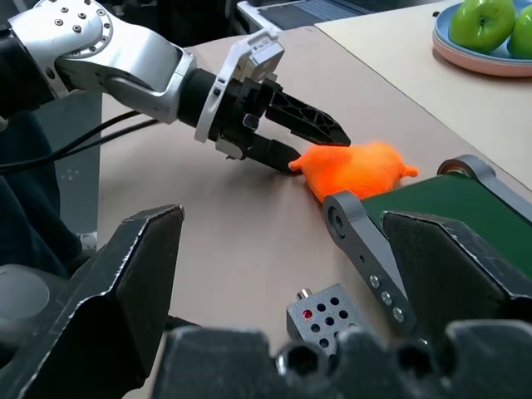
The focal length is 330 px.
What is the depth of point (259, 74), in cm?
29.6
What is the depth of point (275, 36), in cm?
28.8
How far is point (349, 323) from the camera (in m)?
0.194
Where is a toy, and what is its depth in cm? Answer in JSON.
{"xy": [368, 169], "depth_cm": 27.2}
